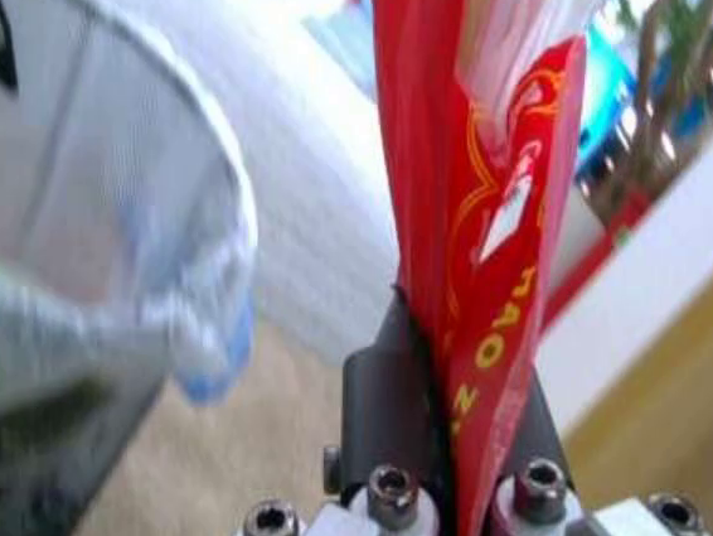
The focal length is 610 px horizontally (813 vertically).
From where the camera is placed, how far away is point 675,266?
3.764 feet

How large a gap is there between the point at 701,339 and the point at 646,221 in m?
0.917

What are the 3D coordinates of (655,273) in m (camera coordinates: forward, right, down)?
(1.172, 0.579, 0.008)

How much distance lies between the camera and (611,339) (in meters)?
1.190

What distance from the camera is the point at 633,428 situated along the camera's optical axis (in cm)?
39.8

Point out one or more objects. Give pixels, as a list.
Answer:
- wrapper (470, 247)
- bin (3, 247)

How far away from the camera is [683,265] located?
1131mm

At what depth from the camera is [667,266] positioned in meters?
1.161

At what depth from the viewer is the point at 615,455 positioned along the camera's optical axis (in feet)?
1.325

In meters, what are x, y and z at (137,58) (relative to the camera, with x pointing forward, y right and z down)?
(0.438, -0.151, -0.108)

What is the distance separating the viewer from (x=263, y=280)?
115.5 centimetres

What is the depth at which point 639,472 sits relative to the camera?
1.362 feet
